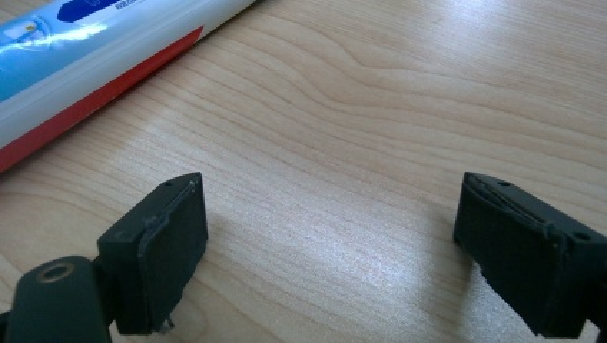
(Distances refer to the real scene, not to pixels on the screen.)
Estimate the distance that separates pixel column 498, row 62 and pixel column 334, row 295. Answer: approximately 12.7 cm
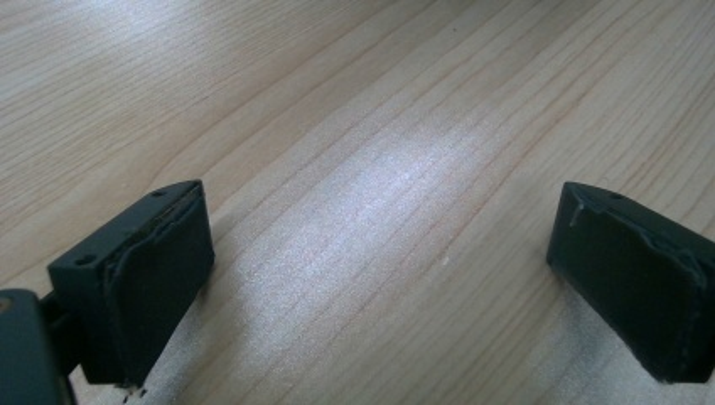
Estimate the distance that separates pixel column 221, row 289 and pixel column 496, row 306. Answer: approximately 7.2 cm
